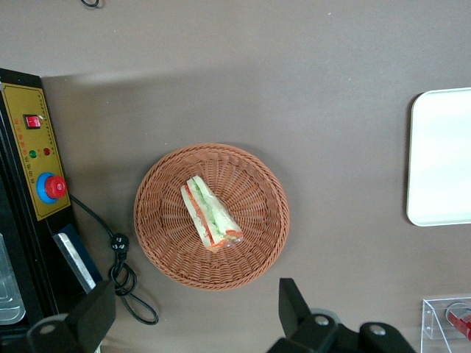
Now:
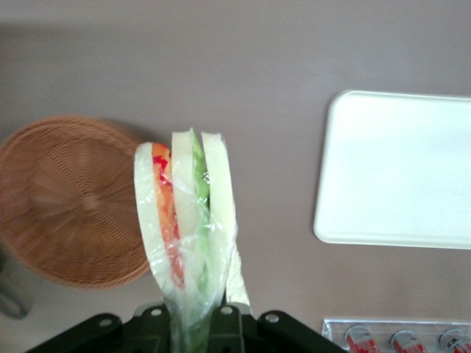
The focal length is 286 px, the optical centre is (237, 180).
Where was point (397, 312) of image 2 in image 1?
out of view
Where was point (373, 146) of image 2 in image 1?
[454, 136]
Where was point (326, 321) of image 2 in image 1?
[426, 300]
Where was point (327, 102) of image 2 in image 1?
[409, 104]
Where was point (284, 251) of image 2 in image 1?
[381, 239]
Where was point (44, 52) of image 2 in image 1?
[170, 95]
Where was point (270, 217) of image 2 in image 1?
[366, 209]
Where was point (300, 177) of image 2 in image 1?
[390, 171]
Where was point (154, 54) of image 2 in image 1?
[258, 84]
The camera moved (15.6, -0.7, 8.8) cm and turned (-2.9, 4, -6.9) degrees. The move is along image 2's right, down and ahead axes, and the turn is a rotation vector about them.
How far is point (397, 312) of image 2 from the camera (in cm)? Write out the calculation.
Match in image 1: out of view, so can't triangulate
Depth by eye ≈ 57.0 cm
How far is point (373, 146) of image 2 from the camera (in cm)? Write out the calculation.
Match in image 1: (454, 136)
Lens distortion: small
With the camera's turn undone = (454, 136) rotated by (2.9, -4, 6.9) degrees = (430, 148)
Parallax in x = 430 − 373 = 57 px
Pixels from centre = 430 − 237 = 193 px
Depth = (focal length × move right − pixels from centre × move ahead) ÷ parallax = (286 × 15.6 − 193 × 8.8) ÷ 57 = (4461.6 − 1698.4) ÷ 57 = 2763.2 ÷ 57 = 48.5 cm
